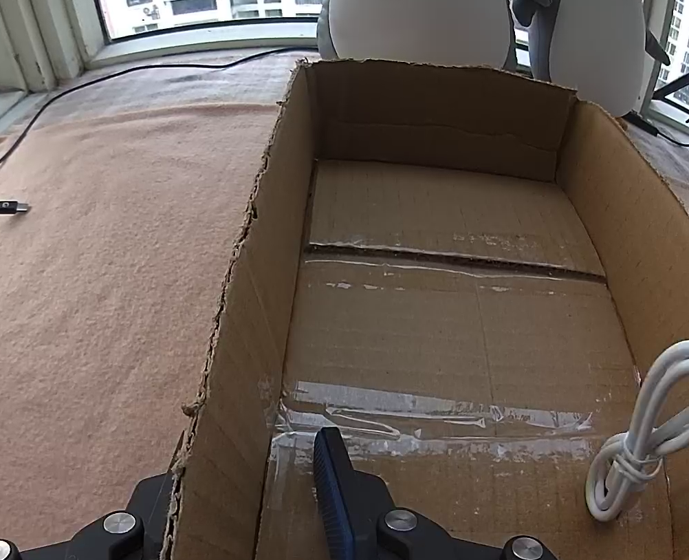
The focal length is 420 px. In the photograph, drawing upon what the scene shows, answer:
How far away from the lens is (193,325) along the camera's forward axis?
162mm

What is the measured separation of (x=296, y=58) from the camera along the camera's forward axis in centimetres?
39.9

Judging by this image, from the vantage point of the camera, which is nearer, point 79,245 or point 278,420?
point 278,420

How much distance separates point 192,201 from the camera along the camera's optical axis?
0.217 meters

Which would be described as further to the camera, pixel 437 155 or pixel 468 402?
pixel 437 155

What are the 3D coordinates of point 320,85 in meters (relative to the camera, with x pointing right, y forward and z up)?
(-0.009, 0.211, 0.104)

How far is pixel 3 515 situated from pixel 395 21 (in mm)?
391

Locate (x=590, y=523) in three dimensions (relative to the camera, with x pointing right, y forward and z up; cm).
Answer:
(8.9, 10.9, -7.6)

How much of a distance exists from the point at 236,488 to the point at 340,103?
0.646ft

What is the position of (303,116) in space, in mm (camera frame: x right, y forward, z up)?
(-17, 194, 79)

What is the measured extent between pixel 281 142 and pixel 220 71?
0.293 m

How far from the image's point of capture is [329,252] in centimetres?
18.8

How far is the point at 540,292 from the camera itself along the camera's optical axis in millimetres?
180

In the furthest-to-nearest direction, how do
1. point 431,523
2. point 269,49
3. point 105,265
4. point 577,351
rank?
1. point 269,49
2. point 105,265
3. point 577,351
4. point 431,523

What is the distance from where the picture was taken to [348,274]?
0.180 meters

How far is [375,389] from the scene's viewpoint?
0.144 metres

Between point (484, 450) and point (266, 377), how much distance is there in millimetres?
77

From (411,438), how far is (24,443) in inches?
5.69

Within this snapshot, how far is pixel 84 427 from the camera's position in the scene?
0.127 m

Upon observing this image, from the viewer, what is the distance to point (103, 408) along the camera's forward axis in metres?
0.133

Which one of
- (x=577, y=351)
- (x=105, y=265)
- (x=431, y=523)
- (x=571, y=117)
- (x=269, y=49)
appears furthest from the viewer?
(x=269, y=49)

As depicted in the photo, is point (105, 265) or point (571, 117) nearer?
point (105, 265)

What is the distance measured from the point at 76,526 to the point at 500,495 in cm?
14.1
